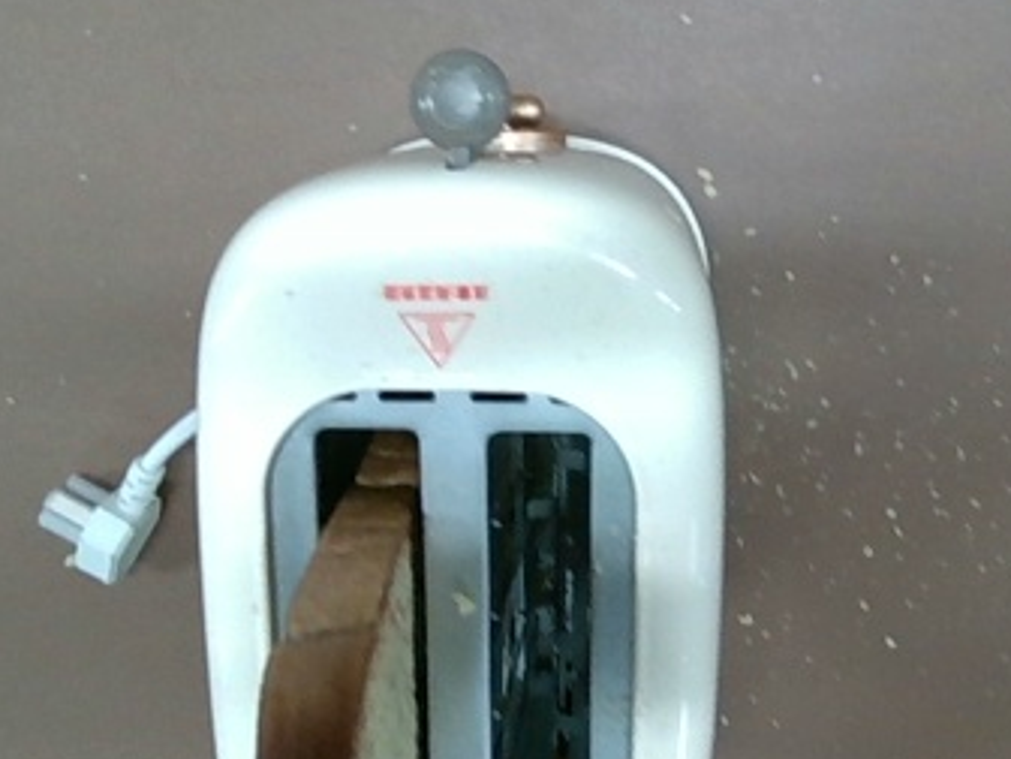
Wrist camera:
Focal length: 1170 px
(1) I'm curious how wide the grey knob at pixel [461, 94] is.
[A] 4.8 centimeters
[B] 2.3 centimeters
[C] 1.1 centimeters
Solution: [B]
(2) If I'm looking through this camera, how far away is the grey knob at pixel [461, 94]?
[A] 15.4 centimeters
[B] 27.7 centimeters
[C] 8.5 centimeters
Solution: [B]
